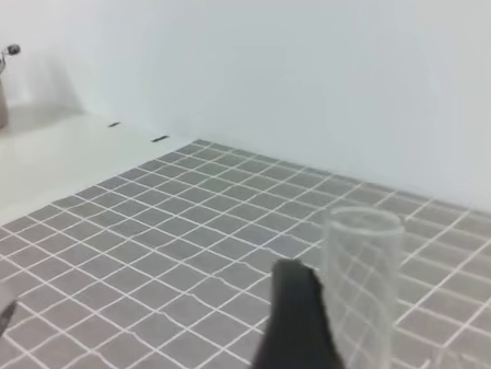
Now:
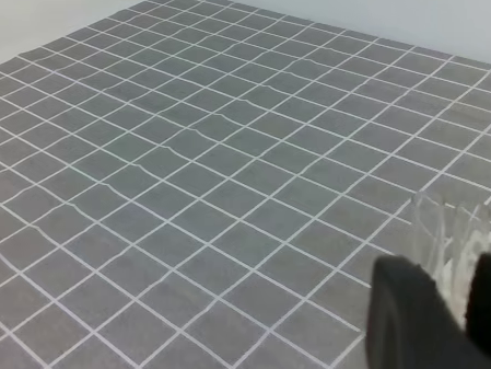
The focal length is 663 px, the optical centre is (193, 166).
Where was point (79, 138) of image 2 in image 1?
[106, 285]
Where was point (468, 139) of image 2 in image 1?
[490, 292]
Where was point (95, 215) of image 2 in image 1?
[119, 364]
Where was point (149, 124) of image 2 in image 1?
[174, 271]
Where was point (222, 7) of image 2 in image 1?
[245, 158]
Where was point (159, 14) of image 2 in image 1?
[185, 165]
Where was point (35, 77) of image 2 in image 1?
[66, 224]
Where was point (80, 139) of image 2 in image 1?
[107, 286]
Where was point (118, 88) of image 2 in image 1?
[145, 235]
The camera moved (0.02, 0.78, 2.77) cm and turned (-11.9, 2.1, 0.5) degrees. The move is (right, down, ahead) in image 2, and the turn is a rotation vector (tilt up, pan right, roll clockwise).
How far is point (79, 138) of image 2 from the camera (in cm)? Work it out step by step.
Same point in image 1: (106, 285)
Lens distortion: small
With the camera's turn undone = (106, 285) rotated by (11.9, -2.1, -0.5) degrees = (83, 147)
Disparity in y = 147 − 138 = 9 px, too small to triangulate
Depth by eye ≈ 68.8 cm
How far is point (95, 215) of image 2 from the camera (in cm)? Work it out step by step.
Same point in image 1: (119, 364)
Lens distortion: small
With the camera's turn undone = (119, 364) rotated by (11.9, -2.1, -0.5) degrees = (99, 222)
Disparity in y = 222 − 215 = 7 px, too small to triangulate
Depth by eye ≈ 57.5 cm
